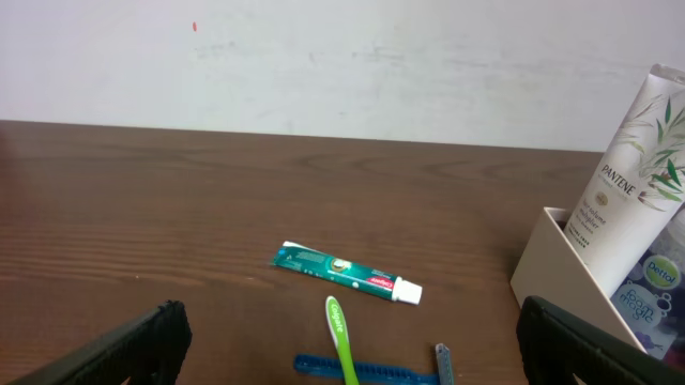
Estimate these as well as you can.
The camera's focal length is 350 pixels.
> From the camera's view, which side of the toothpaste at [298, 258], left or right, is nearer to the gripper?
right
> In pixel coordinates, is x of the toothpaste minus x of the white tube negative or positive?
negative
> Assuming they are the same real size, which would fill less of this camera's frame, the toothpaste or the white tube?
the toothpaste
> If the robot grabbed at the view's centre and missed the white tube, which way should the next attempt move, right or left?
right
